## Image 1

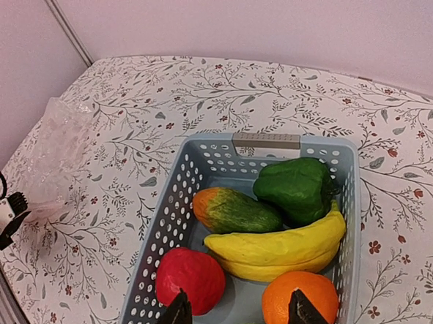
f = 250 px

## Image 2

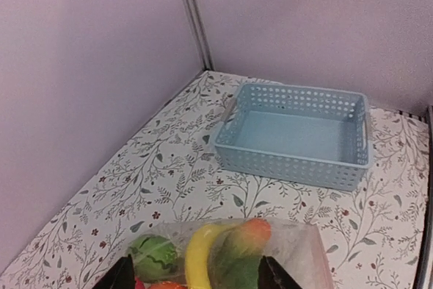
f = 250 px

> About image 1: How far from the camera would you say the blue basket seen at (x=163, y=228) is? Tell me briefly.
It's about 27 cm away.
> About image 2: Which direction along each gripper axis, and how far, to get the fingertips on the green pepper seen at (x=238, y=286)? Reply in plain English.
Looks like 6 cm to the right, 21 cm down and 12 cm forward.
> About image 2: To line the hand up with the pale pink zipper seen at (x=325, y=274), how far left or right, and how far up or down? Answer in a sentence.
Move 20 cm to the right and 23 cm down to align with the pale pink zipper seen at (x=325, y=274).
